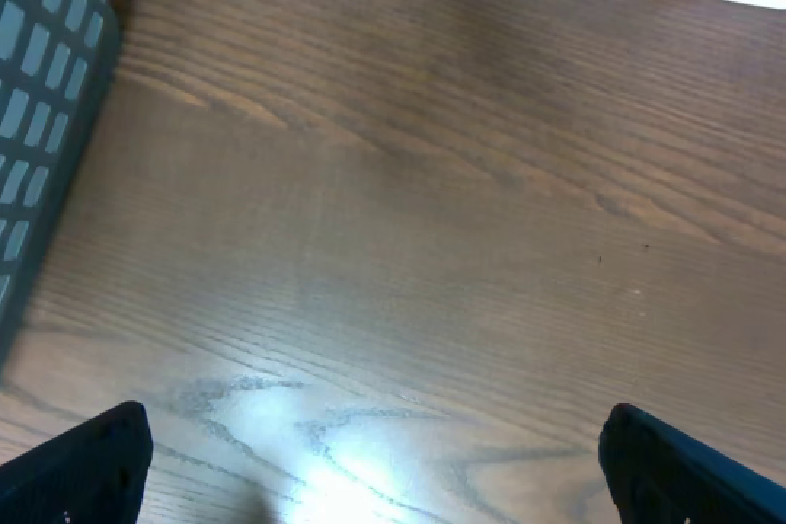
The gripper's remaining advance to be level with the grey basket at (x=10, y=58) is 0.187 m.
To center the grey basket on the tool axis, the gripper moves 0.185 m left and 0.061 m up.
